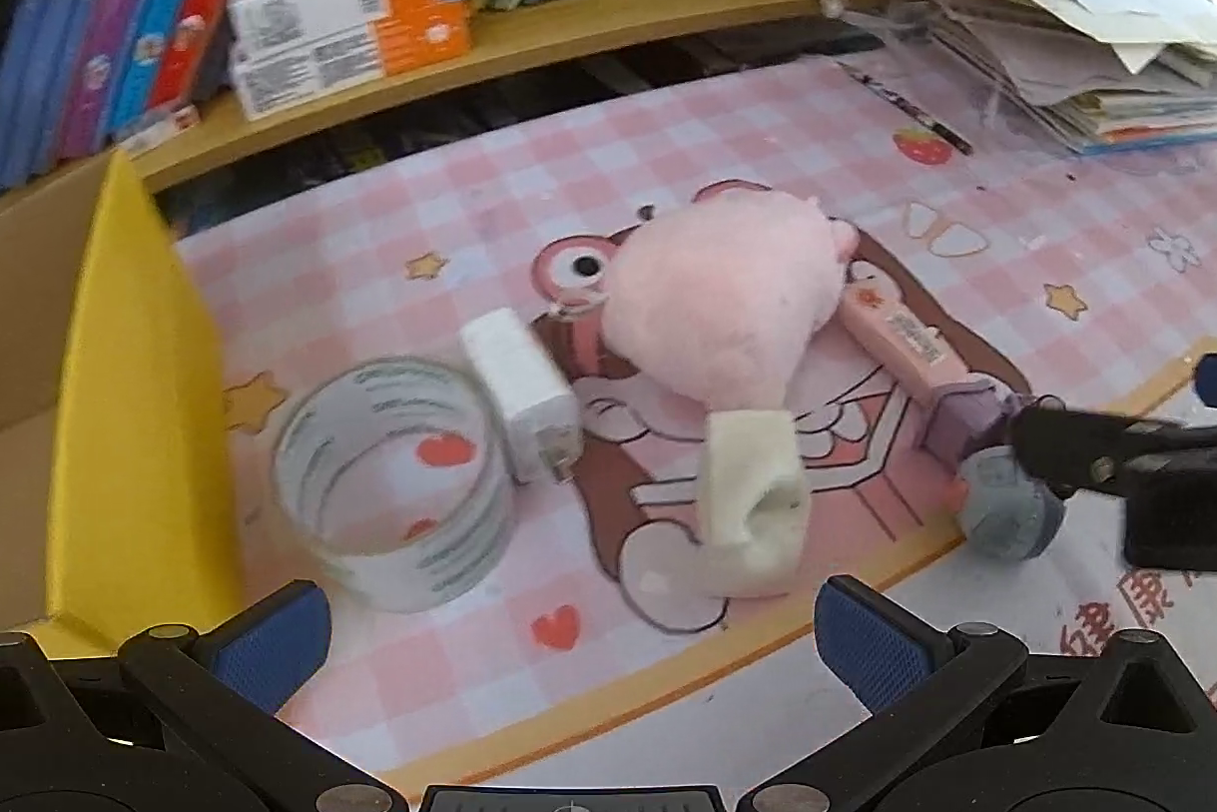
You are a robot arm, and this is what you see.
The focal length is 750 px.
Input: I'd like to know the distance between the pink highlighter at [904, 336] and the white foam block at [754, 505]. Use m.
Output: 0.124 metres
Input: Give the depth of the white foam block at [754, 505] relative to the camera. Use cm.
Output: 23.0 centimetres
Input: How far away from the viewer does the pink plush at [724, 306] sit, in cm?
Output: 25.1 centimetres
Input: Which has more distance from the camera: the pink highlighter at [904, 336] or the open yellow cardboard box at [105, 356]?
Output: the pink highlighter
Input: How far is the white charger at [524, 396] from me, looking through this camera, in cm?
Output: 26.0 centimetres
